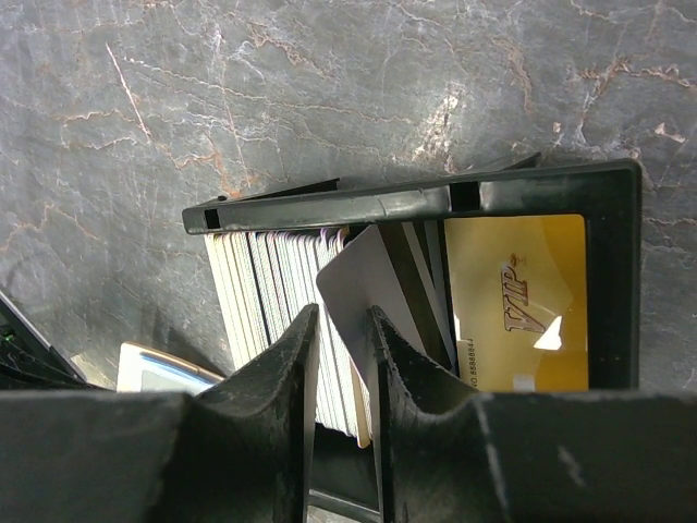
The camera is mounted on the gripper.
> I'd like the distance from the camera to pixel <68, 277>.
39.4 cm.
> I'd like the distance from the camera to pixel <219, 247>.
18.6 cm.
> I'd like the distance from the camera to pixel <312, 278>.
16.3 cm.
> I'd like the distance from the camera to pixel <422, 51>.
17.3 cm.
> I'd like the distance from the camera to pixel <384, 353>.
9.9 cm.
